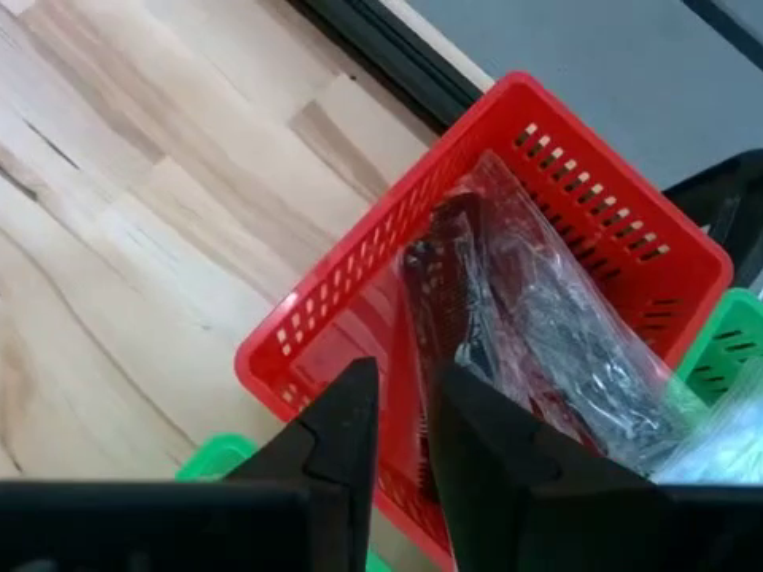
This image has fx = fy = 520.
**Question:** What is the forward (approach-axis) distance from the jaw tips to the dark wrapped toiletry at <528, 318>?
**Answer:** 7.4 cm

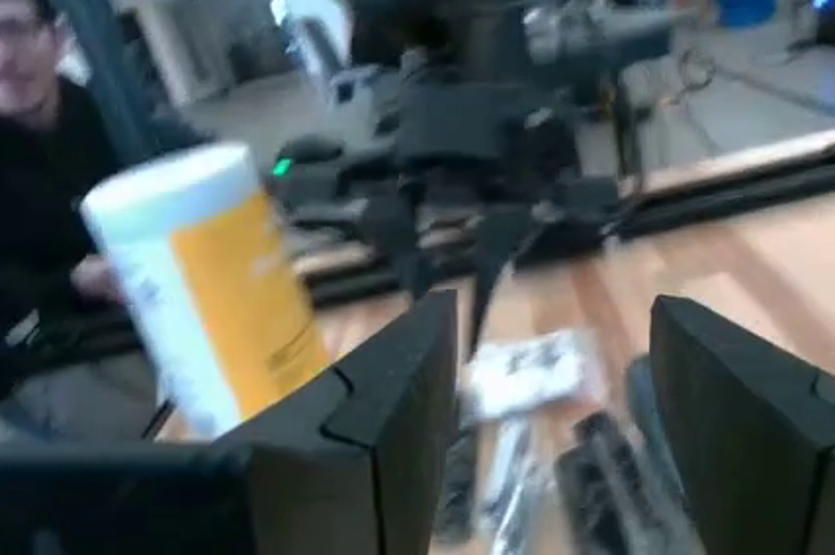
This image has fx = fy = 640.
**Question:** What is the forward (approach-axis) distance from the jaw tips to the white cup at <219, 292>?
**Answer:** 26.2 cm

